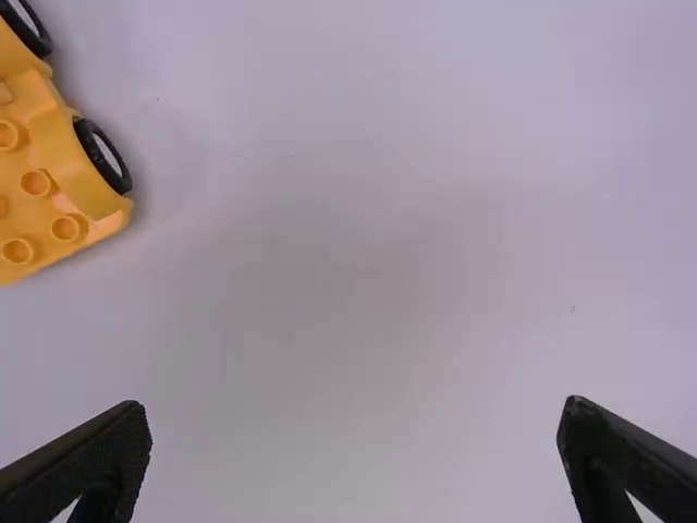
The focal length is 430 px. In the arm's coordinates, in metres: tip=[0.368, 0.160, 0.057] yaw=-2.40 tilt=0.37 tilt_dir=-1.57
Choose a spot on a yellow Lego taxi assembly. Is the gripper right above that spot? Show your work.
Yellow Lego taxi assembly: pixel (66, 182)
Where the gripper would land: (298, 311)
Gap right in the image ~ -0.071 m
Gap up in the image ~ 0.054 m
Image right, in the arm's axes = (cos(yaw), sin(yaw)) = (cos(-2.40), sin(-2.40)) = (-0.737, -0.675)
Image up, in the arm's axes = (-sin(yaw), cos(yaw)) = (0.675, -0.737)
Move = gap right * image right + gap up * image up = -0.071 * (-0.737, -0.675) + 0.054 * (0.675, -0.737) = (0.089, 0.008) m
New position = tip + move = (0.368, 0.160) + (0.089, 0.008) = (0.457, 0.168) m
Length of the move = sqrt(0.089**2 + 0.008**2) = 0.089 m
Lined up (within 0.02 m)? 0.089 >= 0.02, so no
